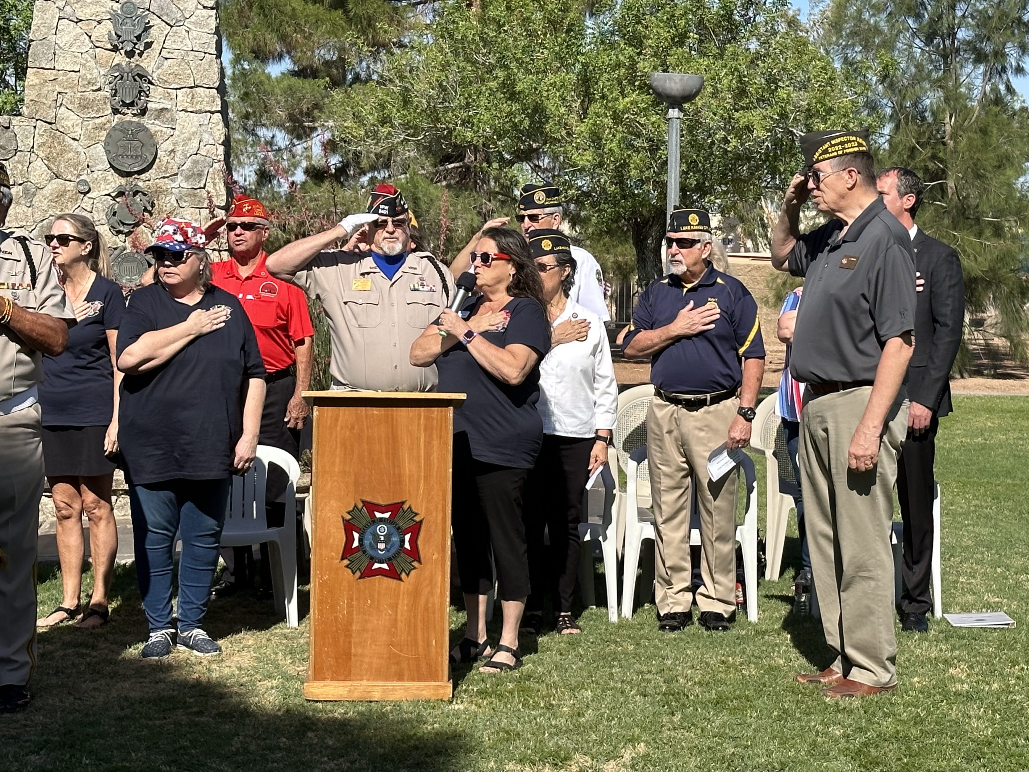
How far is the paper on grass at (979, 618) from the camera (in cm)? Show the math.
Opposite edges: (947, 621), (1013, 619)
Real span ≈ 33.1 cm
Apparent span = √((1013 − 947)² + (621 − 619)²) = 66 px
Focal length ≈ 1230 px
Depth = focal length × real span ÷ apparent span = 1230 × 33.1 ÷ 66 = 616.9 cm
